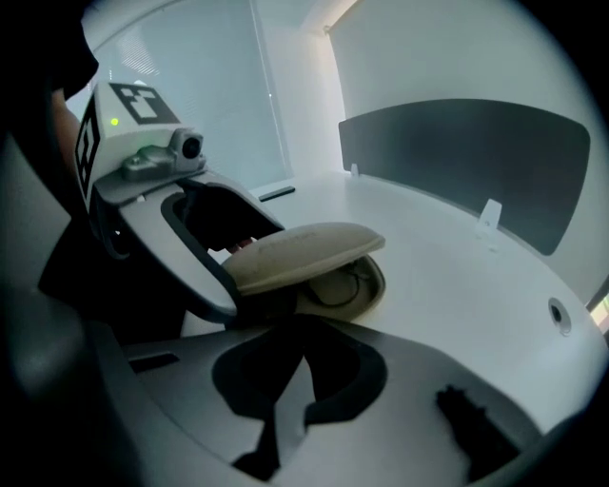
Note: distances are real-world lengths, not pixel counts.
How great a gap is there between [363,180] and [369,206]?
0.857ft

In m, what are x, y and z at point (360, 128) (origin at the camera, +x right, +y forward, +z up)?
(0.210, 0.446, 0.433)

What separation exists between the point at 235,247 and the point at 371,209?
29.7cm

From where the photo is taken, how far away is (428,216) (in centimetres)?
24.9

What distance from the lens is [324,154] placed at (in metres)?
0.827

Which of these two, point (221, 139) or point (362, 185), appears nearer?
point (362, 185)

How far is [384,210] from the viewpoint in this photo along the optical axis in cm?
30.1

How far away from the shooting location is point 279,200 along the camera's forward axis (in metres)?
0.501

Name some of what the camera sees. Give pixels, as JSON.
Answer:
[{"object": "glasses", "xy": [336, 286]}]

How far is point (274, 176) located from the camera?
32.80 inches

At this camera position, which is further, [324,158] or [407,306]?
[324,158]

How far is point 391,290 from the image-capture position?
150 mm

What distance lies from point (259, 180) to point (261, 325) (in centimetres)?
88.9

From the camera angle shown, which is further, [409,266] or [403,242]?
[403,242]

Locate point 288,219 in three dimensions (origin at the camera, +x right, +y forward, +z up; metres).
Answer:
(-0.041, 0.357, 0.058)

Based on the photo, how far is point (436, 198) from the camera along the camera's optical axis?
29.5 cm

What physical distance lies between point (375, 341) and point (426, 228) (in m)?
0.259

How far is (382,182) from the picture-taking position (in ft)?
1.532
